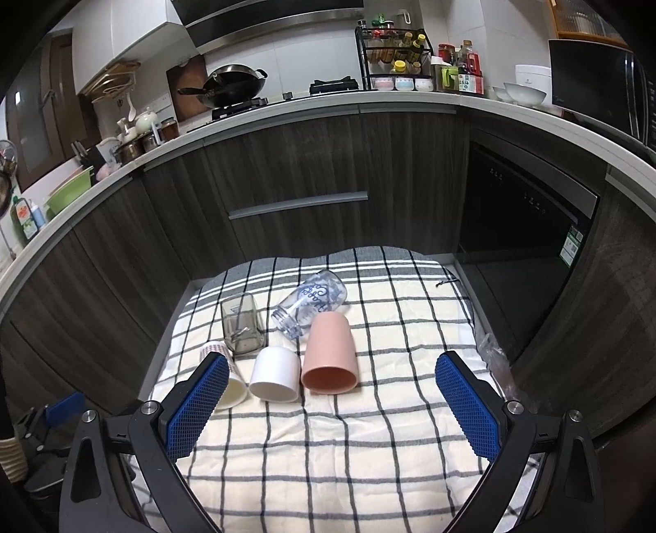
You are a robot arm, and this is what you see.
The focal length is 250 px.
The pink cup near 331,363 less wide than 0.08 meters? Yes
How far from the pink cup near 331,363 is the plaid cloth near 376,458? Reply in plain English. Best guess: 0.139 meters.
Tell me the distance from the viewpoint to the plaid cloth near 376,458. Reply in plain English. 0.254 meters from the camera.
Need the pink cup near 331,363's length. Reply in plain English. I make the pink cup near 331,363 about 0.121 meters.
